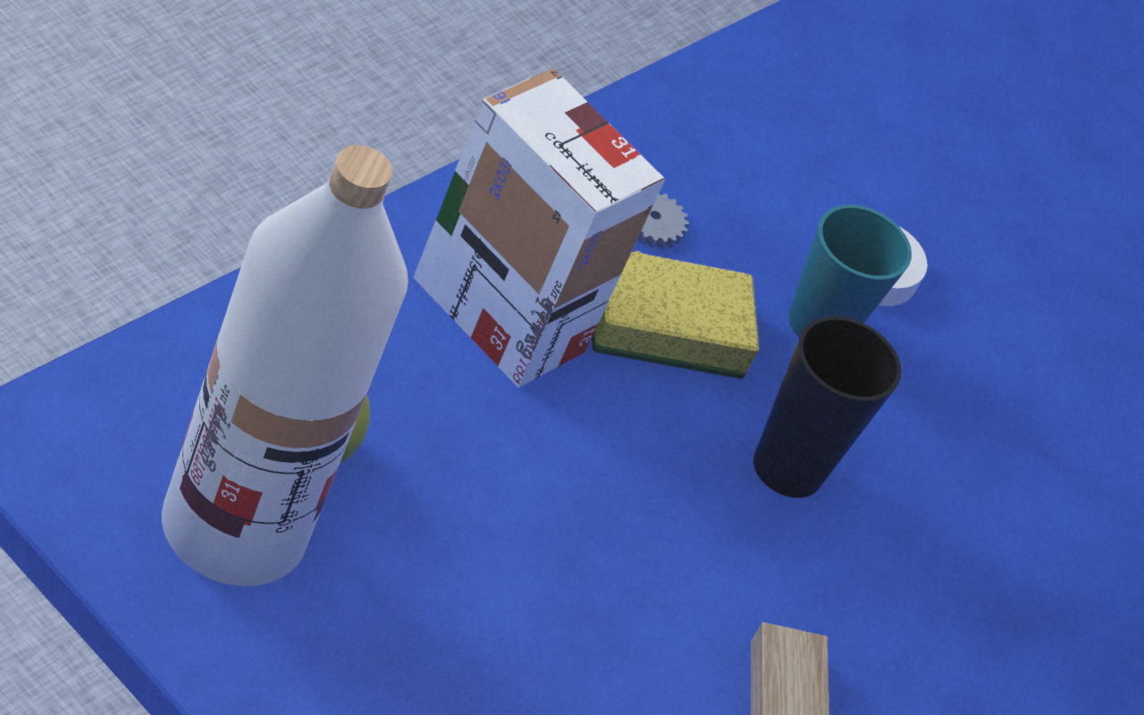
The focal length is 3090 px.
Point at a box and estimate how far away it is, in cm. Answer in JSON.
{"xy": [536, 226], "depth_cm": 188.2}
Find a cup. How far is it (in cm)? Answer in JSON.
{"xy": [849, 265], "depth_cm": 206.6}
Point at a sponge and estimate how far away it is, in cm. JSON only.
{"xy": [681, 316], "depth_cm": 199.6}
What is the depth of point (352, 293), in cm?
162.0
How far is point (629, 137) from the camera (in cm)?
214.0
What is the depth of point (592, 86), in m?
3.443
